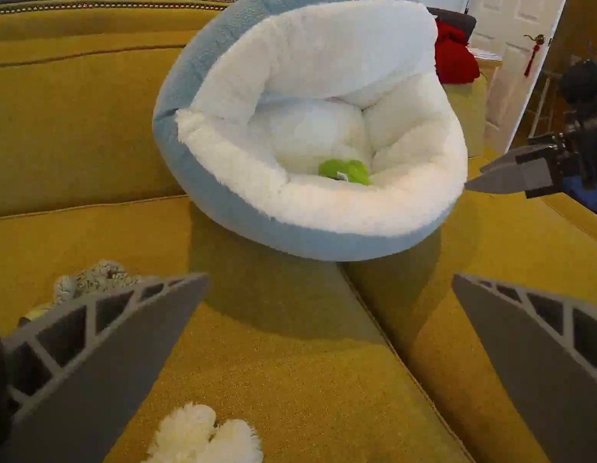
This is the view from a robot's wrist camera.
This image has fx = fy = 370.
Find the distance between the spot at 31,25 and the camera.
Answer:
62.5 centimetres
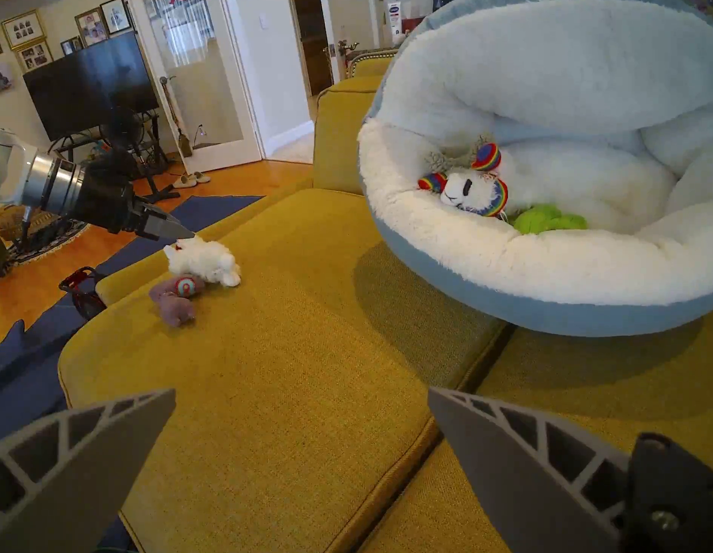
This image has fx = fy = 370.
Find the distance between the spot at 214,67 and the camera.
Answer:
308.9 centimetres
